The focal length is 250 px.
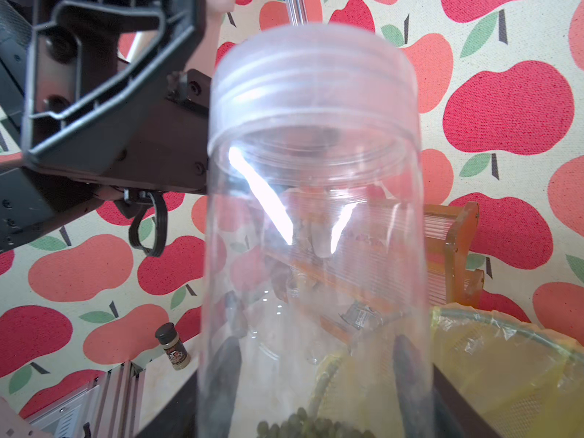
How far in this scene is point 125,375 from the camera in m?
0.685

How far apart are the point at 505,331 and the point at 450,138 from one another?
378mm

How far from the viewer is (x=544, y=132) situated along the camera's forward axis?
33.4 cm

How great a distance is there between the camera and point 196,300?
76.6 centimetres

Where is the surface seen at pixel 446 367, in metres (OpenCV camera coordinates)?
(0.153, 0.136, 0.233)

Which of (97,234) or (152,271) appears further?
(152,271)

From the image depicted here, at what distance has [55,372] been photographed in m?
0.666

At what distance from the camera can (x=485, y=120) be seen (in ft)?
1.301

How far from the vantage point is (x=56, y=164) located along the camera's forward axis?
79 mm

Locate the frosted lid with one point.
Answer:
(314, 75)

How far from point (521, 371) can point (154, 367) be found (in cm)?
75.9

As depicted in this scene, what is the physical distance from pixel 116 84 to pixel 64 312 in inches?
31.17

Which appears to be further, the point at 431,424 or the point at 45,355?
the point at 45,355

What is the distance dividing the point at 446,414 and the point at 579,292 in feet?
1.766

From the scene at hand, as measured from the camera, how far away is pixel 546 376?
0.591 feet

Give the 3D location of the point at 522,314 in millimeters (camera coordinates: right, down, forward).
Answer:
(458, 178, 451)

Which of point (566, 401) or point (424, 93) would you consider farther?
point (424, 93)

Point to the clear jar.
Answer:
(314, 247)

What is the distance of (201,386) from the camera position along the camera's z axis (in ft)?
0.231
